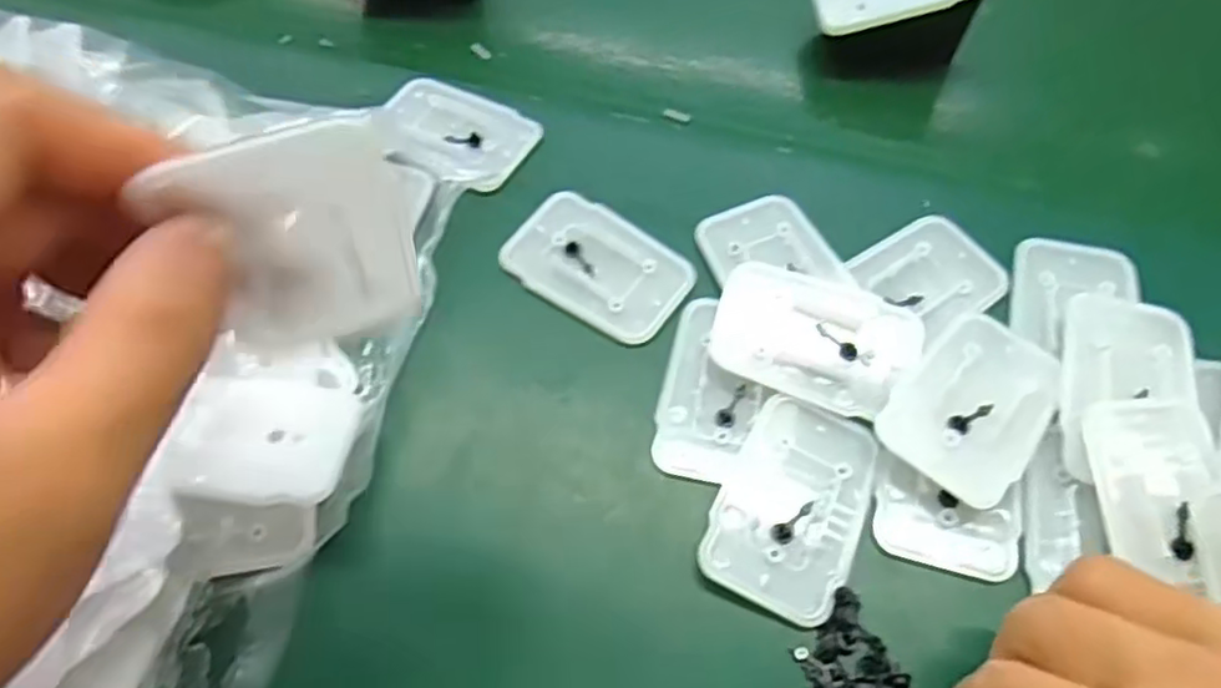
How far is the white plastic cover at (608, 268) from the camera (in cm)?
30.3
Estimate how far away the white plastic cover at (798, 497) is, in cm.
25.5
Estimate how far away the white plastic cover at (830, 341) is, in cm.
27.8
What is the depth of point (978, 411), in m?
0.261
